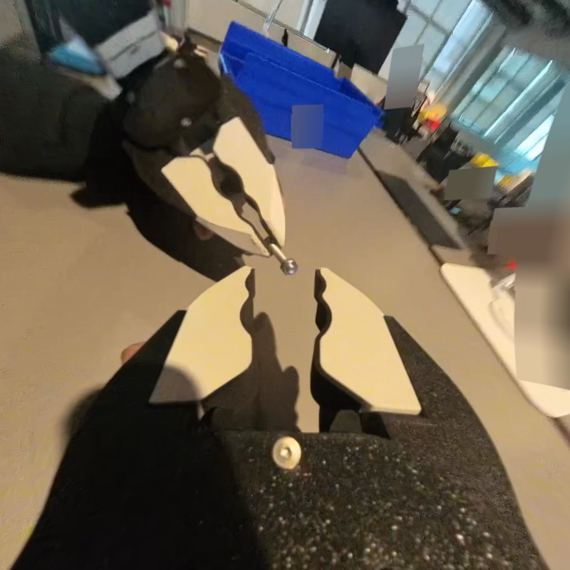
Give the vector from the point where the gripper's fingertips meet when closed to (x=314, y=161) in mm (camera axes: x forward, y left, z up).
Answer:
(327, -59, 233)

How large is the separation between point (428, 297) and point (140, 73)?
374 millimetres

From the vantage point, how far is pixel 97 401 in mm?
61

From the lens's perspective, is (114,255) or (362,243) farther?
(362,243)

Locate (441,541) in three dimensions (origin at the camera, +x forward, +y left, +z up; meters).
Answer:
(0.038, -0.025, -0.041)

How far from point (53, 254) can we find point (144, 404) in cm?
19.1

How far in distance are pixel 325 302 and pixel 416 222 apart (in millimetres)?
465

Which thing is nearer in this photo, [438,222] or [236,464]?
[236,464]

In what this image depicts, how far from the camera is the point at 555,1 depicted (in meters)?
3.905

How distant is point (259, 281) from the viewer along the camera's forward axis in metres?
0.238

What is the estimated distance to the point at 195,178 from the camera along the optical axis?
0.162 metres

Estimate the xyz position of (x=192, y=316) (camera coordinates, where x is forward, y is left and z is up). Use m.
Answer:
(0.088, 0.034, -0.012)

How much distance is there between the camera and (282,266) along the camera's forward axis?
0.485 ft

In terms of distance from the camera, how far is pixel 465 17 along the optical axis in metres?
4.936

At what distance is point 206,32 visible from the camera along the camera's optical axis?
12.695ft

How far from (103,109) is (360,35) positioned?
612.5cm

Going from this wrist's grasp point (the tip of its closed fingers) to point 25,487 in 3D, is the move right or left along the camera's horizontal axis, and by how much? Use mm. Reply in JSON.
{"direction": "left", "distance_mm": 122}

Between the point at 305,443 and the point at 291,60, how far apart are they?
71.4 cm

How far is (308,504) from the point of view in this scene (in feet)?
0.137

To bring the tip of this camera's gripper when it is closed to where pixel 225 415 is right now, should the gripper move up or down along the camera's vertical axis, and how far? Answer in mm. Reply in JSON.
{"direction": "down", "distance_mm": 43}

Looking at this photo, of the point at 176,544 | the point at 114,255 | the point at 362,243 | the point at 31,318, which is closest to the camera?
the point at 176,544

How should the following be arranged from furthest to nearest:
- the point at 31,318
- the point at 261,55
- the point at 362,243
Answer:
the point at 261,55 → the point at 362,243 → the point at 31,318

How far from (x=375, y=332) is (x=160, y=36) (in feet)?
0.692

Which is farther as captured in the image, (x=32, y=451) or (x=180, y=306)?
(x=180, y=306)

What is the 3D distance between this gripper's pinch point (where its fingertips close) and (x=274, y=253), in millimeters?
24

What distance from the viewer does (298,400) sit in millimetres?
181

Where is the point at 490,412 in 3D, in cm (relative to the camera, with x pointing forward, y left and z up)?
(24.1, -20.7, -12.9)
